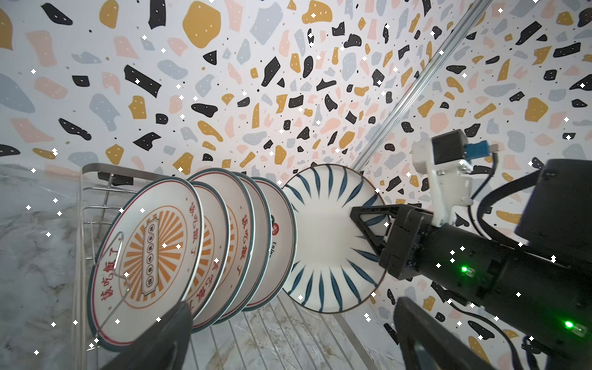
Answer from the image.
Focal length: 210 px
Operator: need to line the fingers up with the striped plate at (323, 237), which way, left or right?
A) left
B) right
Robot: B
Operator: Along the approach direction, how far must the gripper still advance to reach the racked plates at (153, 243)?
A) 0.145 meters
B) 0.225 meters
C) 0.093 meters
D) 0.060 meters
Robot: A
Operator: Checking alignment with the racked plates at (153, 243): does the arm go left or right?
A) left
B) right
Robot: A
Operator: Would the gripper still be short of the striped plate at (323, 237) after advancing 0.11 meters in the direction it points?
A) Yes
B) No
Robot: A
